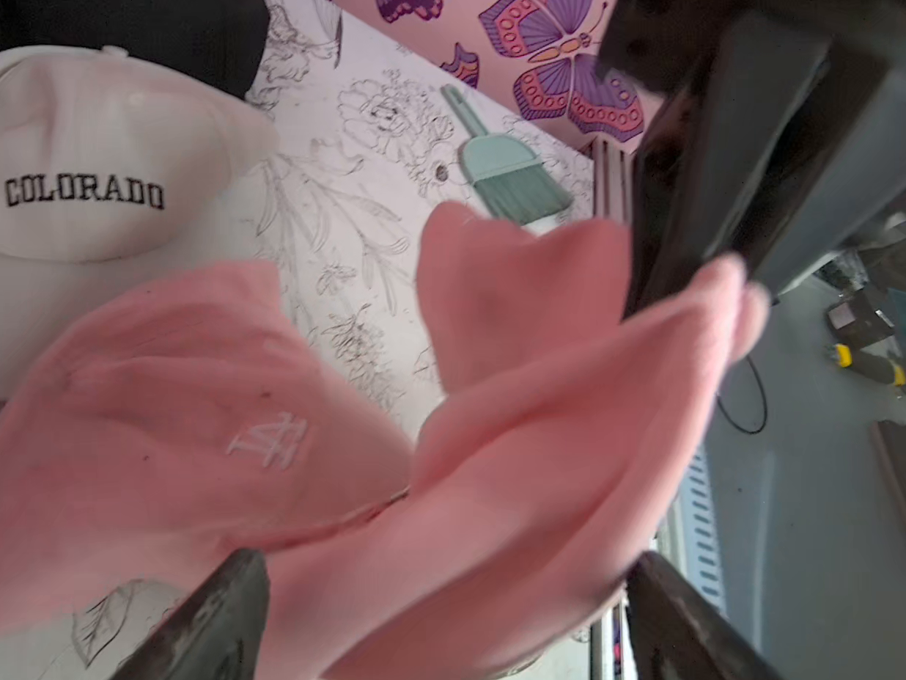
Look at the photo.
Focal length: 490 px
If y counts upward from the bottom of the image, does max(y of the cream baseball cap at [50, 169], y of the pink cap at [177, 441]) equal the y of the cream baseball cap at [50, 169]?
yes
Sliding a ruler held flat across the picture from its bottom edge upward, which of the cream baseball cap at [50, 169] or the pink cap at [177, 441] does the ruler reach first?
the pink cap
